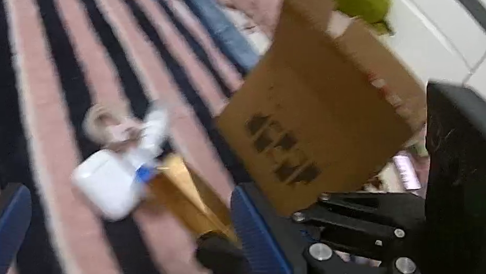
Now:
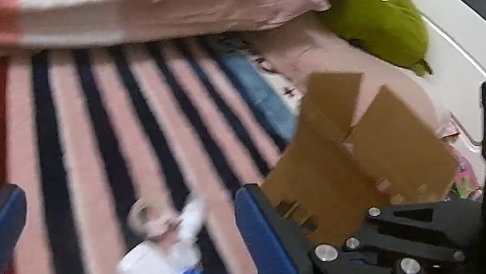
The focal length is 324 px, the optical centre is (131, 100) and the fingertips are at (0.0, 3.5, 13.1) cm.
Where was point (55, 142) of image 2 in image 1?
[4, 43]
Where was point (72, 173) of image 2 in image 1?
[21, 74]
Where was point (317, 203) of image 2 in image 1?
[296, 118]
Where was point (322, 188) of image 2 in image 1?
[302, 99]
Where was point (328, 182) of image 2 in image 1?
[310, 89]
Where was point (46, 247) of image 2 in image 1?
out of view
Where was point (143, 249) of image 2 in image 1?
[101, 157]
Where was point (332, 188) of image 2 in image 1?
[314, 95]
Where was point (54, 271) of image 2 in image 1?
out of view
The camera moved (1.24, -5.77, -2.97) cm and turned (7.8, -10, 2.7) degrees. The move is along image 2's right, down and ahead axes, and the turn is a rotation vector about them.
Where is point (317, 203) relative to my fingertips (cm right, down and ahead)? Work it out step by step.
Same point in image 1: (296, 118)
Lens distortion: too large to triangulate
Depth ≈ 25.8 cm
Right of the camera ≈ 17.6 cm
Down from the camera ≈ 9.7 cm
From the fingertips = (right, down, depth) - fingertips = (17.6, 9.7, 25.8) - (0.0, 3.5, 13.1) = (17.6, 6.2, 12.7) cm
Is that point where the fingertips would close? no
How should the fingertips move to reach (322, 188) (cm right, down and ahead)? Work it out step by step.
Same point in image 1: (302, 99)
Lens distortion: too large to triangulate
Depth ≈ 25.1 cm
Right of the camera ≈ 17.4 cm
Down from the camera ≈ 8.0 cm
From the fingertips = (right, down, depth) - fingertips = (17.4, 8.0, 25.1) - (0.0, 3.5, 13.1) = (17.4, 4.5, 12.0) cm
Is that point where the fingertips would close? no
